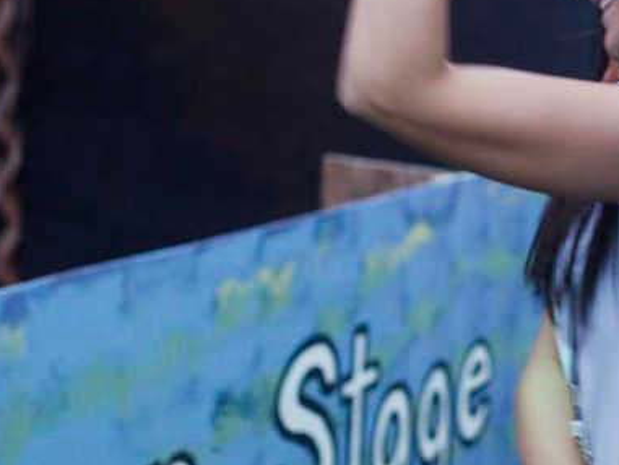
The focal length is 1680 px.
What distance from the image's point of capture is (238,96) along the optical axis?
204 inches

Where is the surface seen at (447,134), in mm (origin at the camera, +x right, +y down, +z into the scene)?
(105, -74, 1269)

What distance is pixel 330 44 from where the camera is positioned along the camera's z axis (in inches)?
194

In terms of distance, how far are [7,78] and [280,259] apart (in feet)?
9.37

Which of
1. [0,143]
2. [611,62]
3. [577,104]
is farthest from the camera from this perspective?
[0,143]

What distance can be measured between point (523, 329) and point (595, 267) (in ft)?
7.66

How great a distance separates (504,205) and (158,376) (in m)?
1.16

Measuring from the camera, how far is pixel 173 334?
279 cm

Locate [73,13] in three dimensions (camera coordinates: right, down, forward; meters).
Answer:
(-0.76, -0.71, 5.49)

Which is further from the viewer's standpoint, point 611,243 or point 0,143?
point 0,143

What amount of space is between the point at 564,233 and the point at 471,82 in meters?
0.30

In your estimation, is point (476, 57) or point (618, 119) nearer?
point (618, 119)

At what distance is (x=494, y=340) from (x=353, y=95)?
247cm

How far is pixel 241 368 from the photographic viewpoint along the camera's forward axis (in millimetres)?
2943

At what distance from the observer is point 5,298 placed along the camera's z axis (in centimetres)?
246

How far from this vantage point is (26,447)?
8.37 feet

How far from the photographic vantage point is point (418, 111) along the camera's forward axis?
4.13 feet

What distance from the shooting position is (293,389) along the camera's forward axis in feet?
10.1

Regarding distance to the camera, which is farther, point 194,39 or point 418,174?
point 194,39

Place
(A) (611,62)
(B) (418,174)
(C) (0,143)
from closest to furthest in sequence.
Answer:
(A) (611,62) → (B) (418,174) → (C) (0,143)

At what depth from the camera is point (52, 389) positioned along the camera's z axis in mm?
2582

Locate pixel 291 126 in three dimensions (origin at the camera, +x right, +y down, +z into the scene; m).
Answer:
(-0.05, -0.32, 5.06)

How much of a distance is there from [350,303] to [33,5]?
2.75m
